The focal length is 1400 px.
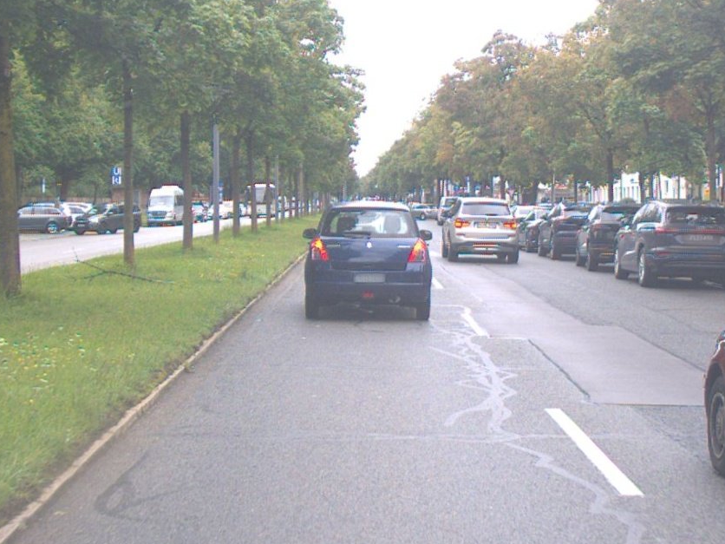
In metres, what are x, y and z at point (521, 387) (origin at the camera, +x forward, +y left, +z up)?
(11.92, -1.35, -0.93)

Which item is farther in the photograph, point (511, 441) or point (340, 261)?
point (340, 261)

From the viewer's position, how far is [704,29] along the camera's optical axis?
25.5m

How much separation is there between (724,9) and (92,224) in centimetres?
5531

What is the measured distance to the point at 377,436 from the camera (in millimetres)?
9289

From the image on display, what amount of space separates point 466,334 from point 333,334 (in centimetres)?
156

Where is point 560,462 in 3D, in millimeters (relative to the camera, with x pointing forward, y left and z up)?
(8507, -1197, -1099)

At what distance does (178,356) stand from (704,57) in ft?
51.8

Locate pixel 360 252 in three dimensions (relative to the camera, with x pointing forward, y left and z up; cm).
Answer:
(1751, 3, 23)

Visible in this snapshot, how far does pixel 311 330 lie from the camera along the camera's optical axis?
16.8 metres

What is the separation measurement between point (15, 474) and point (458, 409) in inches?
170

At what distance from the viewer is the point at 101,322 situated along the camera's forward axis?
15143mm

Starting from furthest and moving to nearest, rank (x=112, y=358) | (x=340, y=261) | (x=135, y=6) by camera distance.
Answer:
(x=135, y=6) > (x=340, y=261) > (x=112, y=358)

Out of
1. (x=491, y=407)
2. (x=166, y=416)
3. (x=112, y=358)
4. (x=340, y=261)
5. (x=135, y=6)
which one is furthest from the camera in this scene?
(x=135, y=6)

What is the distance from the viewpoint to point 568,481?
26.0ft

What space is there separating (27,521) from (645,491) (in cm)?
325

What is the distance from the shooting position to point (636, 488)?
7.63 meters

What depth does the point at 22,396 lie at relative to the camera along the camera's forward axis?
9043 mm

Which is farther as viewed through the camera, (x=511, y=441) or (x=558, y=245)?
(x=558, y=245)

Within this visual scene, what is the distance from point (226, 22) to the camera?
22817mm

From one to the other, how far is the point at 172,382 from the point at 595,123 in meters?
36.5

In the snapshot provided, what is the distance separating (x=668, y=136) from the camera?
39.8 meters

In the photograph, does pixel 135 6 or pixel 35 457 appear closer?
pixel 35 457
